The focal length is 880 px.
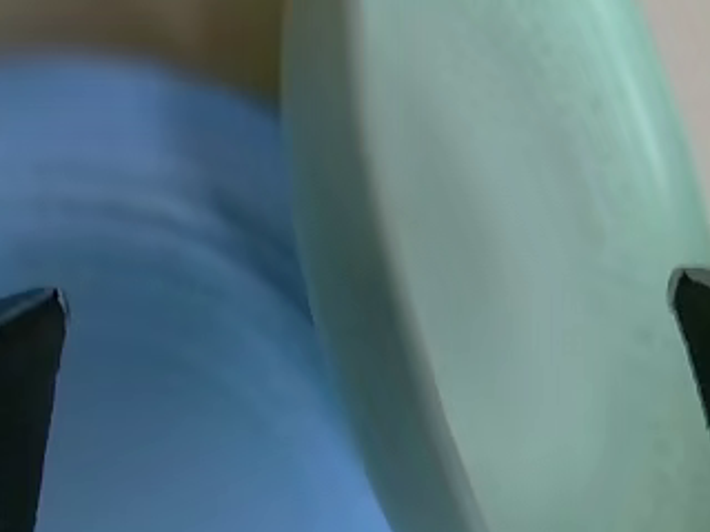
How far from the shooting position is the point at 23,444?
3.25 inches

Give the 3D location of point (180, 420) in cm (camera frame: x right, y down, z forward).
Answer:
(-3.0, 2.7, 15.1)

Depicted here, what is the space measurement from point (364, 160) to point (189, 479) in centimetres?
8.1

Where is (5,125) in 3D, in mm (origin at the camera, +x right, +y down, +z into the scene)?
(-48, -19, 117)

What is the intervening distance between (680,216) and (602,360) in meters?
0.051

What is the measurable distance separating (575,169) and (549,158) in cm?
1.1

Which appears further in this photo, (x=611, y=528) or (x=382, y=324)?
(x=611, y=528)

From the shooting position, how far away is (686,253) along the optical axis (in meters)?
0.246

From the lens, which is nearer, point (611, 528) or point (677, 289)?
point (677, 289)

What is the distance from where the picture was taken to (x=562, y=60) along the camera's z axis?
22.8 centimetres

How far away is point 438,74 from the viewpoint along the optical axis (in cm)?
19.8

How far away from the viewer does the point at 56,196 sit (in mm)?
127

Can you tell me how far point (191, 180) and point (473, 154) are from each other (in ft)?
0.281

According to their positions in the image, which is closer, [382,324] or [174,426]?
[382,324]

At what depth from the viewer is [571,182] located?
0.765ft

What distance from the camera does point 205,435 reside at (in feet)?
0.507

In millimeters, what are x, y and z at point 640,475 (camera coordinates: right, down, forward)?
(66, 48, 208)

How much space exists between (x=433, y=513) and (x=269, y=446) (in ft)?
0.217

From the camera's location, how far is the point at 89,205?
5.18 inches

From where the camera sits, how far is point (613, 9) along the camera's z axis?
0.232 meters

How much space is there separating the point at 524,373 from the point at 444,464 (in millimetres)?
113
